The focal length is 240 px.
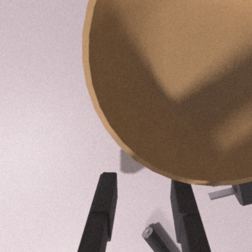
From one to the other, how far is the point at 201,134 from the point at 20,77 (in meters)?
0.121

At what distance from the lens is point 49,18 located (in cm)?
14.5

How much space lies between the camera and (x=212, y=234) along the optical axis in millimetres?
193

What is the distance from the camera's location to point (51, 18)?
145 millimetres

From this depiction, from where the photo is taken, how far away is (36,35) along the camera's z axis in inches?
5.85

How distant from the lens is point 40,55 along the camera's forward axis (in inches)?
6.02

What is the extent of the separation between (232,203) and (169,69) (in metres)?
0.114

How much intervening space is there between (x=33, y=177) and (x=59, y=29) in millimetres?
107

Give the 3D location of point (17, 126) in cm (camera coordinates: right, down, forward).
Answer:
(-7.4, 0.0, 17.1)

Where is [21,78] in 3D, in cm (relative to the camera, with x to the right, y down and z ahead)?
(-6.7, -3.0, 15.9)

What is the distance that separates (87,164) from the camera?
178 mm

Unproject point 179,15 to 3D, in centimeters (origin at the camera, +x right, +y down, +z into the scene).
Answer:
(3.0, -6.3, 13.5)

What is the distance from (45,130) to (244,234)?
17.4cm

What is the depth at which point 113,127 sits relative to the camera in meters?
0.124

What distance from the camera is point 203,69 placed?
0.145 m

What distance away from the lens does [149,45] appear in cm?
14.2

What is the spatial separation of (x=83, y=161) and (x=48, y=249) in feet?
0.304

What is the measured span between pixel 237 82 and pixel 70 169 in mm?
129
